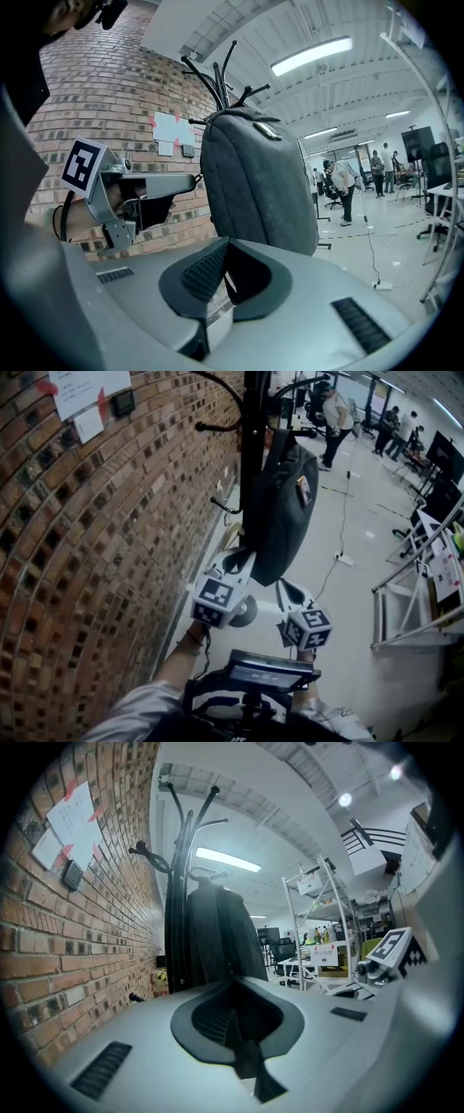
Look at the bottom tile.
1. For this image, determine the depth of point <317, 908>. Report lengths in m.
That's 1.051 metres.
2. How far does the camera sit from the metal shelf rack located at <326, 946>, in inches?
It's roughly 36.4 inches from the lens.
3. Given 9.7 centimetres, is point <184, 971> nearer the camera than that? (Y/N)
N.
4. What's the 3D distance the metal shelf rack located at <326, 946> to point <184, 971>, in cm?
I'd say 129.9 centimetres.
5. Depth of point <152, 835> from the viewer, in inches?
36.8 inches or so.
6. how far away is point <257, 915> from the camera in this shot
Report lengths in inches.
The depth is 166.8 inches.
